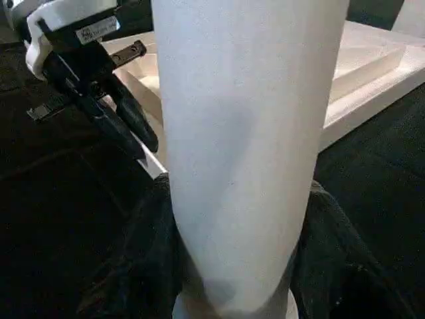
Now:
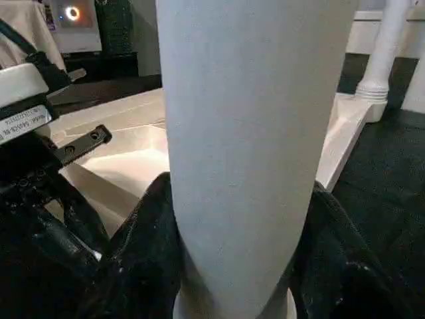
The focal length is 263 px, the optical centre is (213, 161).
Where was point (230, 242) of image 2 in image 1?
moved
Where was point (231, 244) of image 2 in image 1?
moved
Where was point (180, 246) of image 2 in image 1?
on the gripper
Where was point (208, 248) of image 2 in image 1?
moved
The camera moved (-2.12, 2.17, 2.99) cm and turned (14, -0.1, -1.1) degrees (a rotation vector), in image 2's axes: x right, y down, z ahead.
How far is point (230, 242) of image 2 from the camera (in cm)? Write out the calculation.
In image 1: it moved, so can't triangulate
Estimated depth ~ 6.3 cm
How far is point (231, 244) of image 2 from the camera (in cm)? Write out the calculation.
In image 1: it moved, so can't triangulate
Estimated depth ~ 6.4 cm
